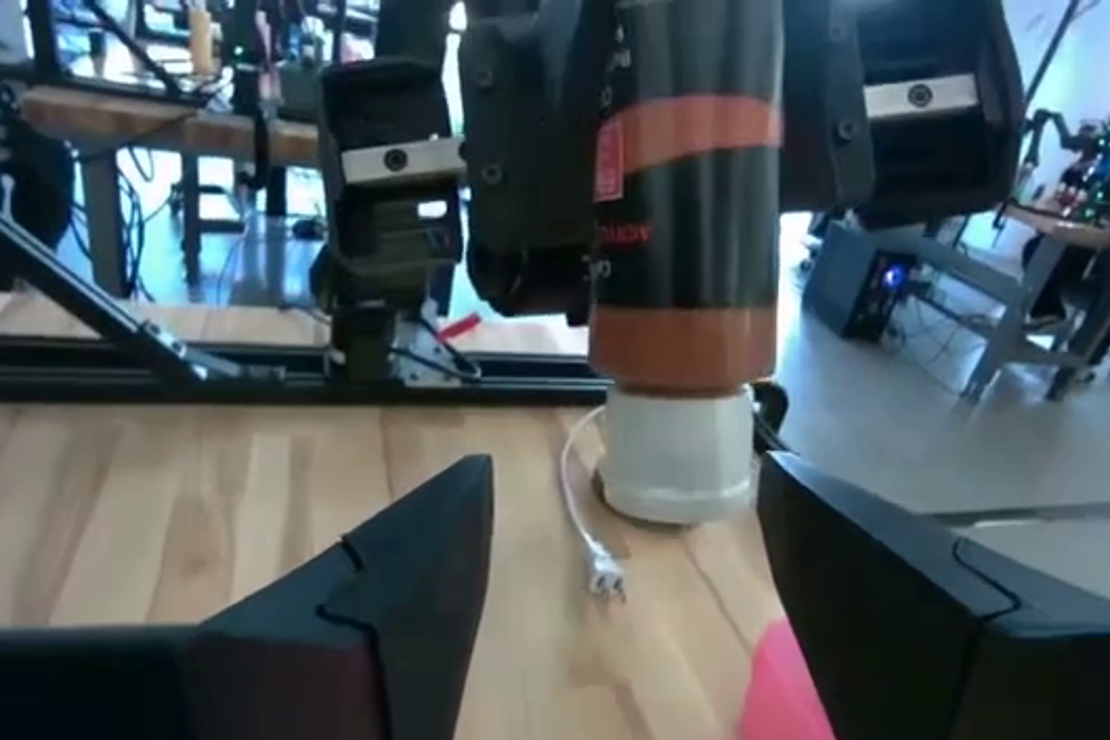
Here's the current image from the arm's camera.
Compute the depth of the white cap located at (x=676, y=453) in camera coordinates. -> From where the picture was taken, the white cap located at (x=676, y=453) is about 11.6 cm away.
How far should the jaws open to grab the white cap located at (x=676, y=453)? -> A grasp on the white cap located at (x=676, y=453) requires a jaw opening of about 2.8 cm.
